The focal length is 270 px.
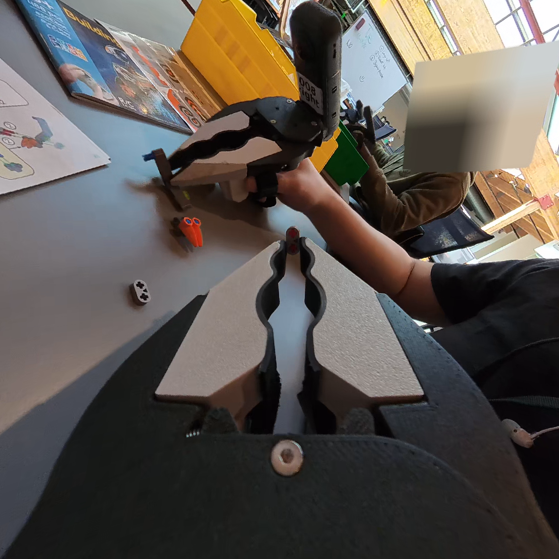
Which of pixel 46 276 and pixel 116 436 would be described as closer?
pixel 116 436

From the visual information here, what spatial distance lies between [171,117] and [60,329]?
25.6cm

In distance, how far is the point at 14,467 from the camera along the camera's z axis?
4.26 inches

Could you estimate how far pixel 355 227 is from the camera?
36.8 centimetres

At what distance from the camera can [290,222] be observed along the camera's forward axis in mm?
402

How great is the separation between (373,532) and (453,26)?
675.0 centimetres

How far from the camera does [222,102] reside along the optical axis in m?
0.441

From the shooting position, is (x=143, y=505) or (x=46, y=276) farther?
(x=46, y=276)

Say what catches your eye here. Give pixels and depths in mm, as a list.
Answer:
- grey table (57,223): 160 mm
- green bin (345,160): 758 mm

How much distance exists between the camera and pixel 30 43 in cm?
20.9

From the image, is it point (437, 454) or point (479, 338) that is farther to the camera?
point (479, 338)

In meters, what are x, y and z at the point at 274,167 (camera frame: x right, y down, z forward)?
(-0.003, -0.106, 0.248)

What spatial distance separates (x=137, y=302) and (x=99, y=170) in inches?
4.11

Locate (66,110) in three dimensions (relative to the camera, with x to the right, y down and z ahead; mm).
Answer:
(-154, -125, 203)

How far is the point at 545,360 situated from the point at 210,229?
1.075ft

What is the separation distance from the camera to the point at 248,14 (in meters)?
0.500

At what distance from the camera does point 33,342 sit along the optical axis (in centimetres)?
12.8

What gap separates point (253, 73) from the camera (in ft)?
1.338
